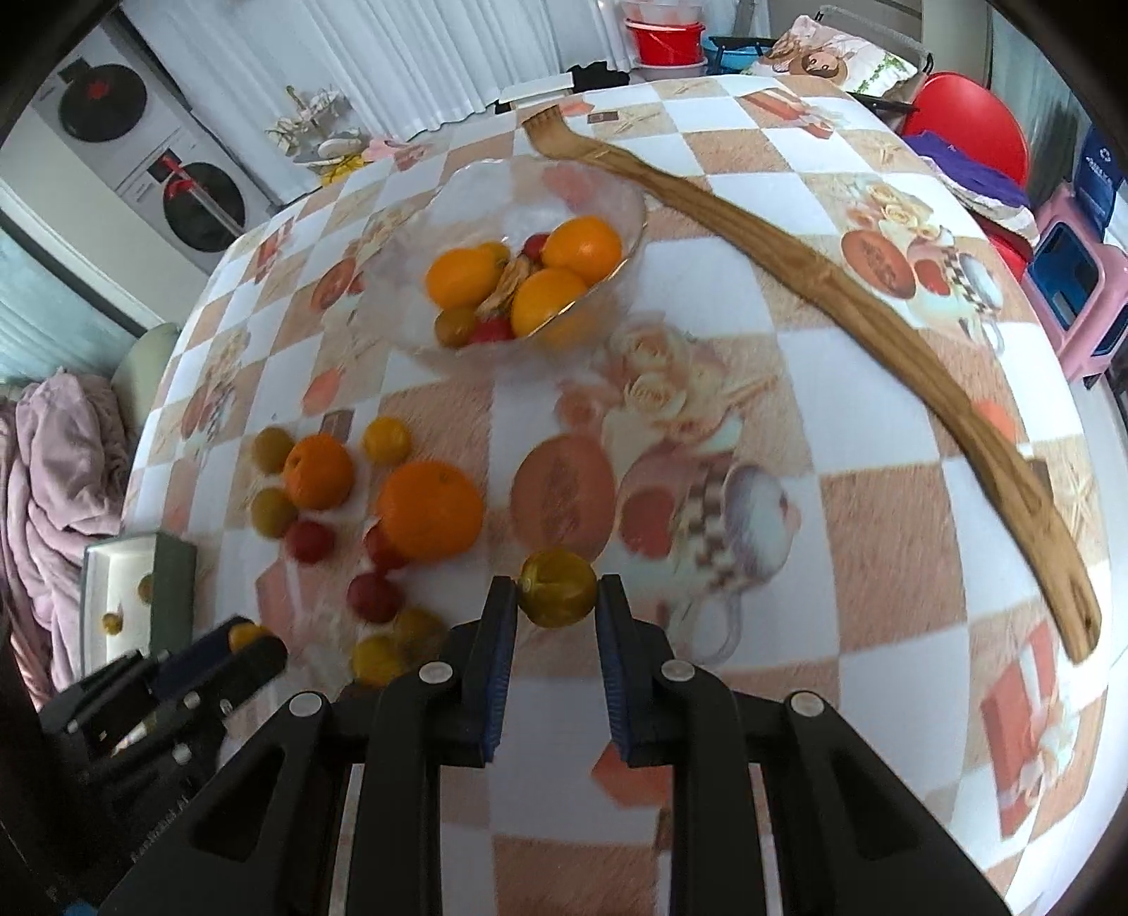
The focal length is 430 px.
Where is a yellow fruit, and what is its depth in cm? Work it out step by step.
Pixel: (385, 440)
Endpoints: (387, 416), (387, 465)
Apparent span = 465 − 416 = 49 px
True span ≈ 2.1 cm
Distance from the camera = focal length × true span / apparent span = 430 × 2.1 / 49 = 18.4 cm
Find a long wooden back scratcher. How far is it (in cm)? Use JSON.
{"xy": [722, 214], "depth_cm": 17.9}
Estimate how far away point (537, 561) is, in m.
0.12
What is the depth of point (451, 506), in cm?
14.4
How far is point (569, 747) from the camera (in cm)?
13.1
